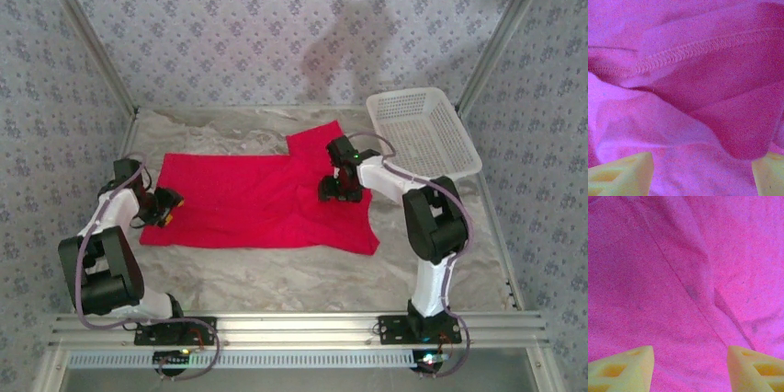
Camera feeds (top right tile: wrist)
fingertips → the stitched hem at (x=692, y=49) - 6.8 cm
